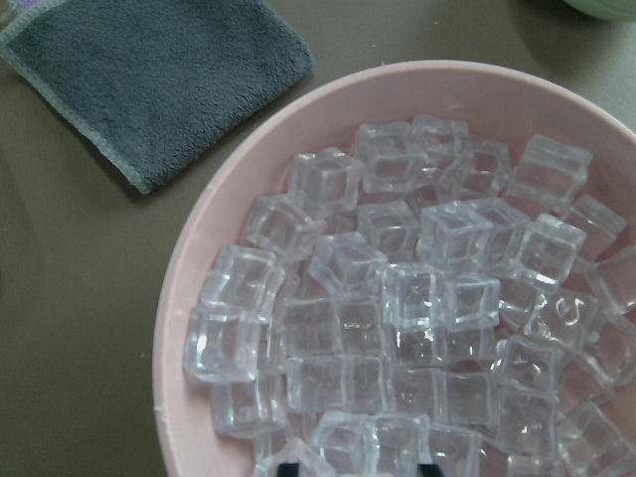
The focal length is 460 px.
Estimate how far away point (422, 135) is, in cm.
18.9
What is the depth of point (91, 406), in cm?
21.9
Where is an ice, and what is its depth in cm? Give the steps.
Pixel: (325, 178)
Edges: (317, 218), (331, 147)
Apparent size = √((331 − 317)² + (218 − 147)²) = 72 px
Actual size ≈ 2.9 cm
Depth = focal length × actual size / apparent size = 460 × 2.9 / 72 = 18.5 cm
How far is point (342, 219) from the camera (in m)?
0.19
